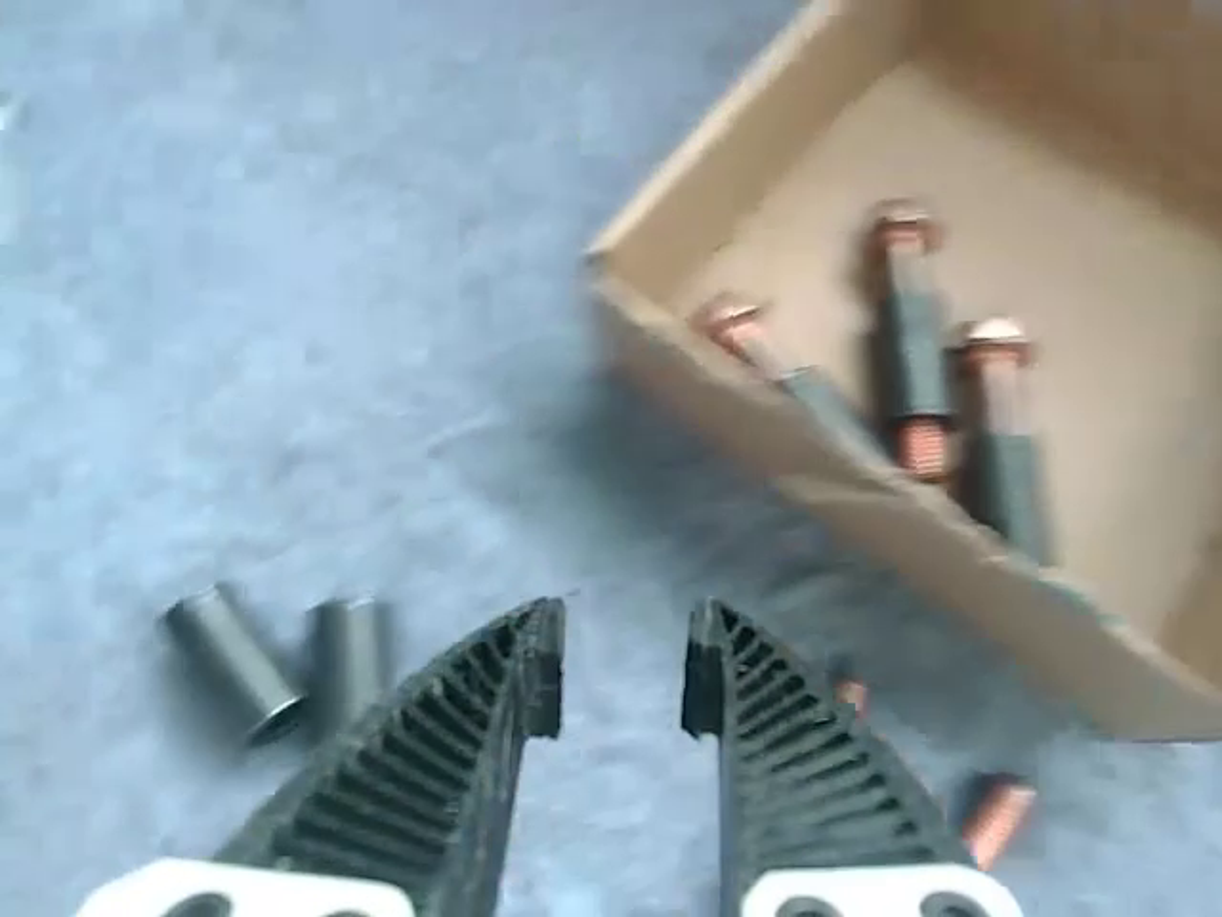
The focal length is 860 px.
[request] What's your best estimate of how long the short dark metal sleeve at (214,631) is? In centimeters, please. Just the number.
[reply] 3.7
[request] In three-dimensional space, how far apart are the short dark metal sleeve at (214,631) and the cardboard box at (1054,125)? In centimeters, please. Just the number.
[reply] 26.0
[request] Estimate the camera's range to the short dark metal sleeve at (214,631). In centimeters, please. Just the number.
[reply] 18.7
